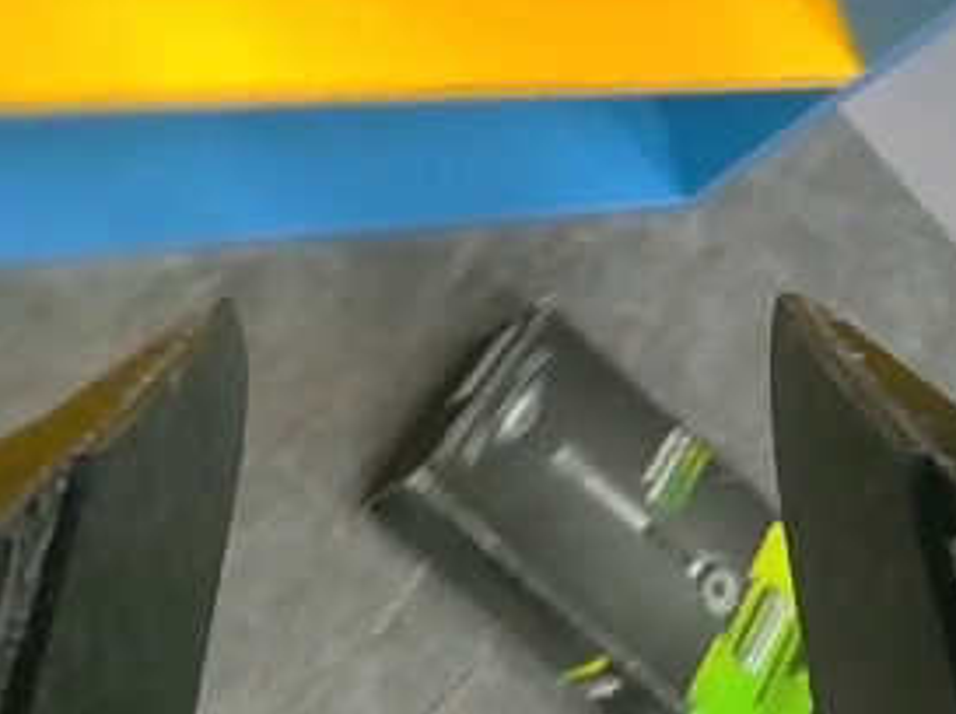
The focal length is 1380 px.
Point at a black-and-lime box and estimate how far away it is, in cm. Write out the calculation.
Pixel: (544, 481)
Endpoints: (544, 656), (720, 462)
Apparent size = √((720 − 544)² + (656 − 462)²) = 262 px
Actual size ≈ 10.3 cm
Depth = focal length × actual size ÷ apparent size = 1380 × 10.3 ÷ 262 = 54.3 cm
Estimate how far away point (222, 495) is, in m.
0.13
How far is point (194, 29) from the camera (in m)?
0.42
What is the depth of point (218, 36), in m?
0.43
